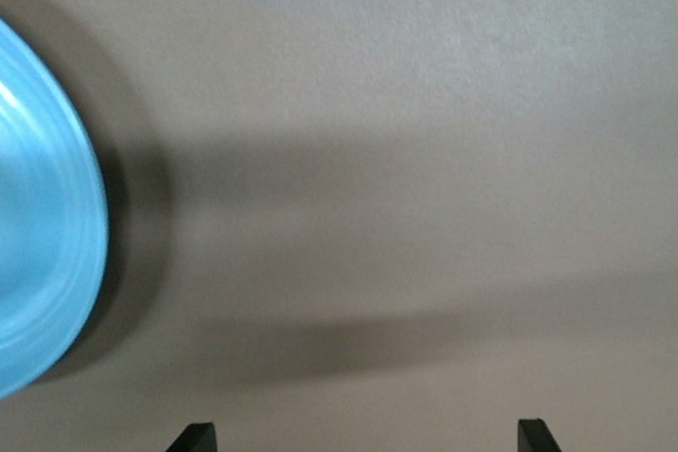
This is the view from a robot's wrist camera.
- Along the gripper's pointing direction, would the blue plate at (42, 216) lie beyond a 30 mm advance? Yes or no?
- yes
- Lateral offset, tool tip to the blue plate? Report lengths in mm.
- Approximately 146 mm left.
